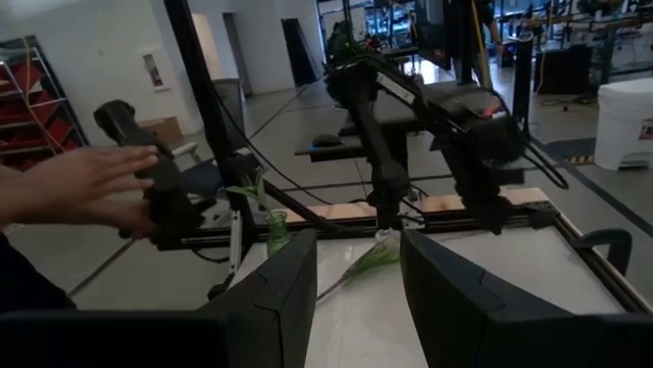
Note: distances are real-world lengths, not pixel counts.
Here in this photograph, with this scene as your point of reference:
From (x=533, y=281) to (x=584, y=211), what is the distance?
2.059m

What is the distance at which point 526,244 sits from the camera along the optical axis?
696 millimetres

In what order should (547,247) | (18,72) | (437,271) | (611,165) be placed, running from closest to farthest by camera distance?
(437,271) < (547,247) < (611,165) < (18,72)

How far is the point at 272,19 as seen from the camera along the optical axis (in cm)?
549.7

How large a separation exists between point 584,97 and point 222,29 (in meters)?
5.408

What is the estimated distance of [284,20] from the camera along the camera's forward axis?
548.8 centimetres

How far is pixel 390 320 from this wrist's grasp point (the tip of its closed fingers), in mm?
530

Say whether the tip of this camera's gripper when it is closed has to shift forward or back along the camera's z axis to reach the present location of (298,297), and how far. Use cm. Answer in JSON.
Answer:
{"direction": "back", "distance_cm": 3.7}

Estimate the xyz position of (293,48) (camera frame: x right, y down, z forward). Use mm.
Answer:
(-616, -2338, 5620)

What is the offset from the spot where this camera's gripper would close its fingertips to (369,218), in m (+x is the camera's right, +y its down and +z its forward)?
(0.097, 0.067, 0.773)

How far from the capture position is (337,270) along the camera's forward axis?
0.728 meters

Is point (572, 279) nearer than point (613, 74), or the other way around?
point (572, 279)

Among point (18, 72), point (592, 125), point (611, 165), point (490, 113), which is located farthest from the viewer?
point (18, 72)

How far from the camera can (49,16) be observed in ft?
15.261

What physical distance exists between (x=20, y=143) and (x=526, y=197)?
5.355 metres

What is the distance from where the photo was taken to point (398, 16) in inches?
182.63

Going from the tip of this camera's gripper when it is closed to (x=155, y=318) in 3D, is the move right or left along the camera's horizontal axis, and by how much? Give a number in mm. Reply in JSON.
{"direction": "left", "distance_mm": 29}

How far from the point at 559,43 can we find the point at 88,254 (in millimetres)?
5822

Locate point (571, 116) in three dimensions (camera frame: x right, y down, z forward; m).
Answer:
(2.787, -0.802, 3.757)

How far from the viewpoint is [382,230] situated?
79.7cm

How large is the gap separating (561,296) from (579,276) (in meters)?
0.070

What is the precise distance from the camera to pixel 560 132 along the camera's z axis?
3409 mm

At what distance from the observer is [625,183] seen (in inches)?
94.26

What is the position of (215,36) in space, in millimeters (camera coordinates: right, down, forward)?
(-1861, -2444, 5374)

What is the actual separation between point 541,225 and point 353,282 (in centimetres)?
44.8

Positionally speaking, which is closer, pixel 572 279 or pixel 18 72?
pixel 572 279

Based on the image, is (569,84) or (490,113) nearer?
(490,113)
